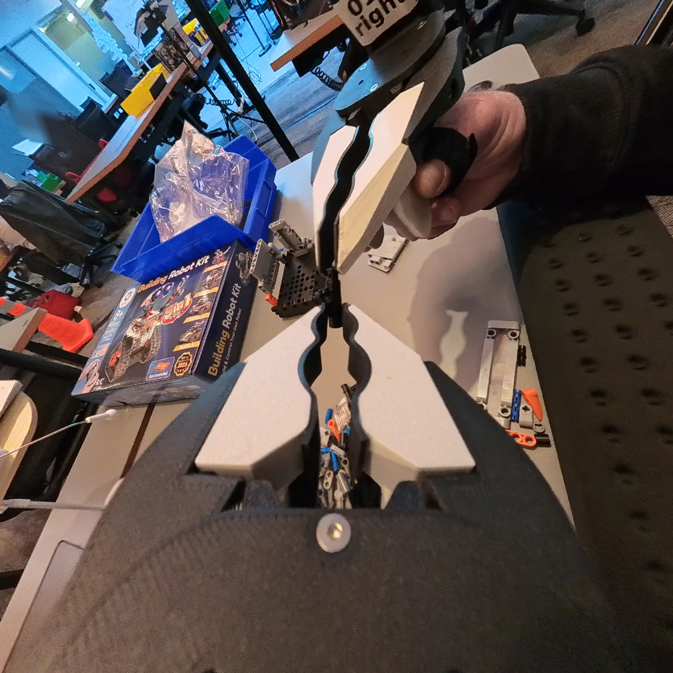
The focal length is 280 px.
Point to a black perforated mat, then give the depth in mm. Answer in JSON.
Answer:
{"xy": [600, 327], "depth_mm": 194}

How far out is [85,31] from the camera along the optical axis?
470.5 cm

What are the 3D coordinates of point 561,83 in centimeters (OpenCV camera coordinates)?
(14.1, -15.9, 17.8)

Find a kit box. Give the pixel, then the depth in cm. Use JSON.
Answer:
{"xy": [171, 327], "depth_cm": 40.1}

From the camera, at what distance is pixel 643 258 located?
20.0 cm

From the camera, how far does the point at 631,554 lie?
146 mm

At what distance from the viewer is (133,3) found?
3873 millimetres

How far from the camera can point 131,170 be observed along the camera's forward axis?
6.847 feet

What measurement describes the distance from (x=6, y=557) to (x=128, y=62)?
6.842 meters

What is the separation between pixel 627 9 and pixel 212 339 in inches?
89.87

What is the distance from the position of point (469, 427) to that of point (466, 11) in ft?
7.074

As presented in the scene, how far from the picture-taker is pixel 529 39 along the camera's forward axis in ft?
4.987

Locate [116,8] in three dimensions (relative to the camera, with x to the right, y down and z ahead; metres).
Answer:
(-2.975, -4.441, 3.820)

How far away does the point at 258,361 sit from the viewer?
95 millimetres

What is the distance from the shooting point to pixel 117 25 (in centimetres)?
399.1

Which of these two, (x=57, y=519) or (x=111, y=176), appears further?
(x=111, y=176)

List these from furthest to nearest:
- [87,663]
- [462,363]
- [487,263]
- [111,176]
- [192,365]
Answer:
[111,176]
[192,365]
[487,263]
[462,363]
[87,663]

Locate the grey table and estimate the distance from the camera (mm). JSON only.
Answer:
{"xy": [437, 277], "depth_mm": 299}

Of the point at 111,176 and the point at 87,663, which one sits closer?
the point at 87,663

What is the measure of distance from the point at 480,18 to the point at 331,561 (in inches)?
100.85
